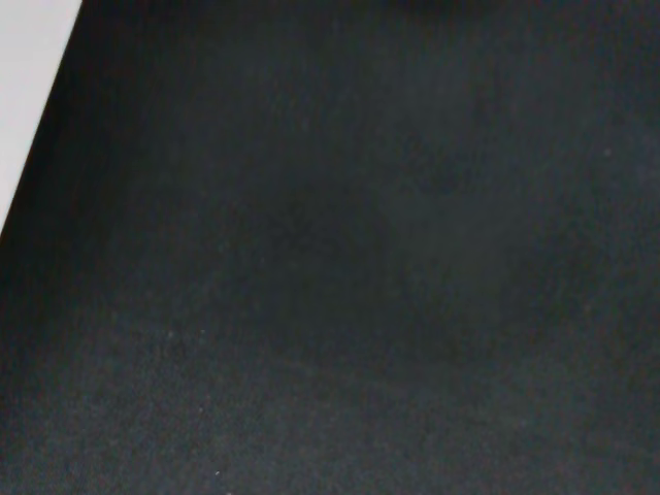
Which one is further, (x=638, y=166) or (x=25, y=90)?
(x=638, y=166)

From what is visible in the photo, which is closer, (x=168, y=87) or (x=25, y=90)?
(x=25, y=90)

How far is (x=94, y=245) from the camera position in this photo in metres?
0.165

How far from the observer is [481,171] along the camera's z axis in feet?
0.561

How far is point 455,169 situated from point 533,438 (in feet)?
0.236

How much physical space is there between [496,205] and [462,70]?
0.040 m

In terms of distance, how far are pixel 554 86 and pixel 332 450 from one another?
115 millimetres

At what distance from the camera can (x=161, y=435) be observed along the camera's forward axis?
0.156m

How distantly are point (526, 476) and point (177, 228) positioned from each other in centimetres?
10.8

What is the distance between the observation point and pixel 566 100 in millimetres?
176

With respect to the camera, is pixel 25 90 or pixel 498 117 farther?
pixel 498 117

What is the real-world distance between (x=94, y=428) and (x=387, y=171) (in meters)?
0.099

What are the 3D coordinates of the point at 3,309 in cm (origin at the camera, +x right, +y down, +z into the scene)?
(-8.4, 1.6, 16.2)

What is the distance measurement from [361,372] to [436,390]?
19mm

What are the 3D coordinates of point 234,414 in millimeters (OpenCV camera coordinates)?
(-24, 41, 157)

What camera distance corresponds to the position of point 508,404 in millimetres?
159

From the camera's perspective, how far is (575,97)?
0.577 ft

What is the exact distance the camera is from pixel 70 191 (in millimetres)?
168

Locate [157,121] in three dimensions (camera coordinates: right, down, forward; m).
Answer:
(-0.048, -0.035, 0.172)

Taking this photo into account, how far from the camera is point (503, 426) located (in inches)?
6.22

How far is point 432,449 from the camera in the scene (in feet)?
0.514
